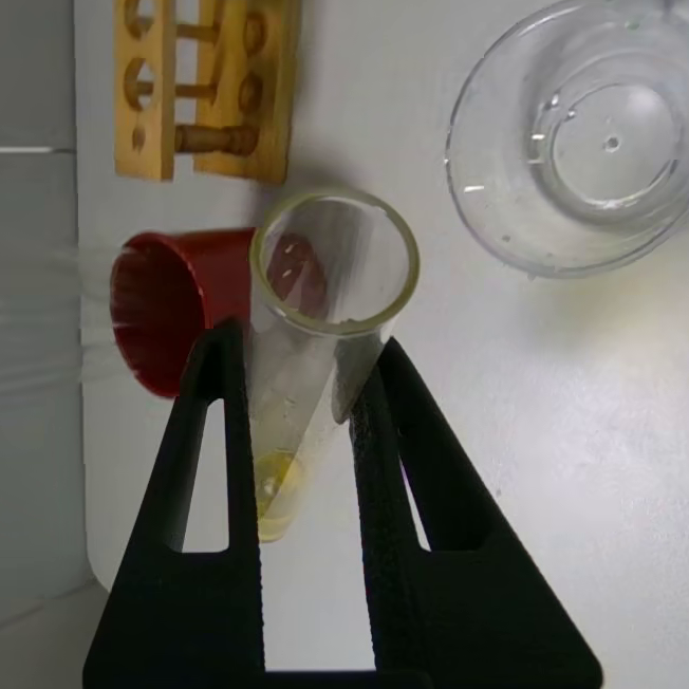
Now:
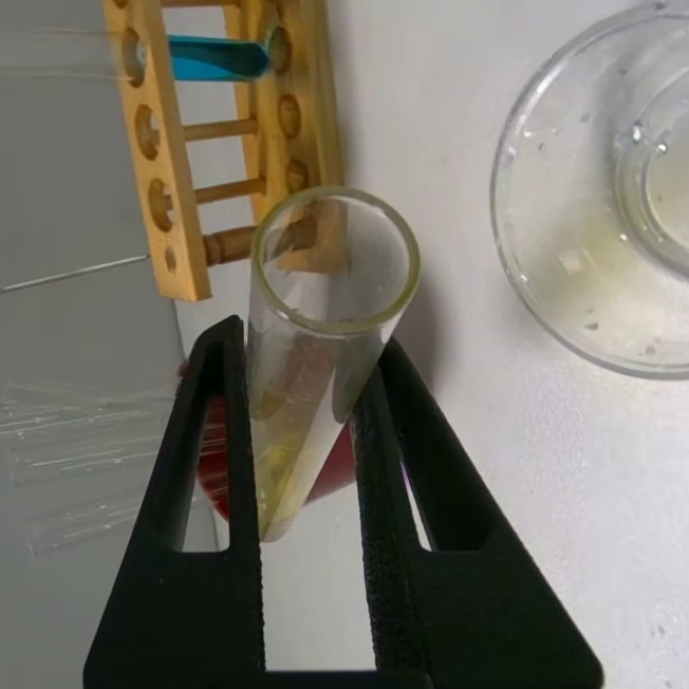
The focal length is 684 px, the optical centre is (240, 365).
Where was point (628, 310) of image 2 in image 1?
[532, 231]
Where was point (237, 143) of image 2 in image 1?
[193, 47]
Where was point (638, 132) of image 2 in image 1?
[556, 99]
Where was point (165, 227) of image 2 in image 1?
[136, 107]
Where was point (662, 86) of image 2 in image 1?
[580, 66]
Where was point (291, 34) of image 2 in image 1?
out of view
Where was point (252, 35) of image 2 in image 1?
out of view
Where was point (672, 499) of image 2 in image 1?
[527, 387]
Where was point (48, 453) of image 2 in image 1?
out of view
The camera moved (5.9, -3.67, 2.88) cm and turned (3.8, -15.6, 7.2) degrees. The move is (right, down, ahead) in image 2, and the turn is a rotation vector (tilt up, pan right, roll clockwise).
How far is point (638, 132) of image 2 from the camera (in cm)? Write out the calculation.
Same point in image 1: (556, 99)
Lens distortion: small
With the camera's turn undone = (556, 99) rotated by (-3.8, 15.6, -7.2) degrees = (765, 53)
Parallax in x = 765 - 638 = 127 px
Pixels from centre = 765 - 240 = 525 px
Depth = (focal length * move right - pixels from centre * move ahead) / parallax = (684 * 5.9 - 525 * 2.88) / 127 = (4035.6 - 1512) / 127 = 2523.6 / 127 = 19.9 cm
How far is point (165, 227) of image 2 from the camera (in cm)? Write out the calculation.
Same point in image 1: (136, 107)
Lens distortion: small
With the camera's turn undone = (136, 107) rotated by (-3.8, 15.6, -7.2) degrees = (295, 163)
Parallax in x = 295 - 165 = 130 px
Pixels from centre = 295 - 240 = 55 px
Depth = (focal length * move right - pixels from centre * move ahead) / parallax = (684 * 5.9 - 55 * 2.88) / 130 = (4035.6 - 158.4) / 130 = 3877.2 / 130 = 29.8 cm
